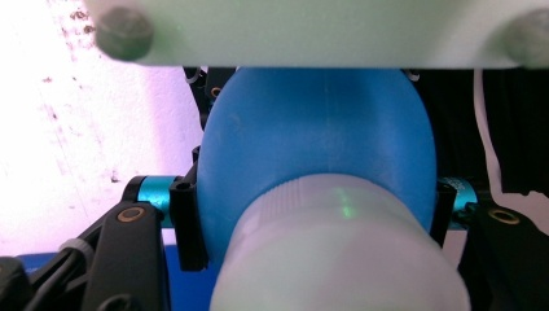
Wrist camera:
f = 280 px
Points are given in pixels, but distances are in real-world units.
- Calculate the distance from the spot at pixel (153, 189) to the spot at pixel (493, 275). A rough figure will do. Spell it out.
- eleven centimetres
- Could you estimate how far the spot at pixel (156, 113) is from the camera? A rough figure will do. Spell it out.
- twenty-five centimetres
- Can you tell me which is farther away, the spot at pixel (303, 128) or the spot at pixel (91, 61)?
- the spot at pixel (91, 61)
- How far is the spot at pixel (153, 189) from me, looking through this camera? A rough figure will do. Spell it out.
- ten centimetres
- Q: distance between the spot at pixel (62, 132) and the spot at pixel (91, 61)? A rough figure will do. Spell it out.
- seven centimetres
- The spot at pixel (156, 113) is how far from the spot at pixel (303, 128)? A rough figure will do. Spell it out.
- twenty-one centimetres
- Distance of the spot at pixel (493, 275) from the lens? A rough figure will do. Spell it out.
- seven centimetres
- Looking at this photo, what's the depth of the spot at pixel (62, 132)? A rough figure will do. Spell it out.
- twenty-six centimetres
